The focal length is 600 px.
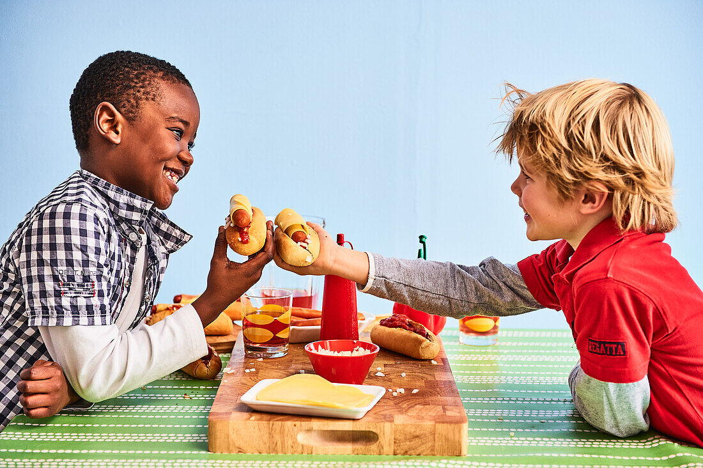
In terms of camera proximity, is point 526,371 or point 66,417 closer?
point 66,417

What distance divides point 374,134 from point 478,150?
496mm

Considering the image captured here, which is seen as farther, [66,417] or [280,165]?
[280,165]

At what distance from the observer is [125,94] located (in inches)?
40.6

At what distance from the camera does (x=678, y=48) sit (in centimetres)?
271

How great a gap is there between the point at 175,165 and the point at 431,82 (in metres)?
1.92

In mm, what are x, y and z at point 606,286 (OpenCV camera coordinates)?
(342, 71, 808)

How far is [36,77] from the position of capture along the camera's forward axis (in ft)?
8.78

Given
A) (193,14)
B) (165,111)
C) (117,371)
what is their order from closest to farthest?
(117,371) → (165,111) → (193,14)

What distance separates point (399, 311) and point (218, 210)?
64.6 inches

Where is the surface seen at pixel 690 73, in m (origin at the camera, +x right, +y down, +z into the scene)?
(1.53, -0.72, 2.72)

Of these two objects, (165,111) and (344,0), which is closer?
(165,111)

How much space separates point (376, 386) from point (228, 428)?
23 cm

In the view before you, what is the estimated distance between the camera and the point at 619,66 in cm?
273

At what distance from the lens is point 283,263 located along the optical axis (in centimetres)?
107

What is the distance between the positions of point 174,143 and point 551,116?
2.08 feet

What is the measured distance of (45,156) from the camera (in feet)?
8.87

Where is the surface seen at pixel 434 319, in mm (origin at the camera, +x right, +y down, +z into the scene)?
(186, 192, 1353)

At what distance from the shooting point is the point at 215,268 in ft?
3.38

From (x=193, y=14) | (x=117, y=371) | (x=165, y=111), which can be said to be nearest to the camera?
(x=117, y=371)

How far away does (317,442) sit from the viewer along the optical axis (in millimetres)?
791

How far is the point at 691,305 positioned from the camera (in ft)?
2.74

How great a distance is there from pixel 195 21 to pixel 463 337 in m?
2.00
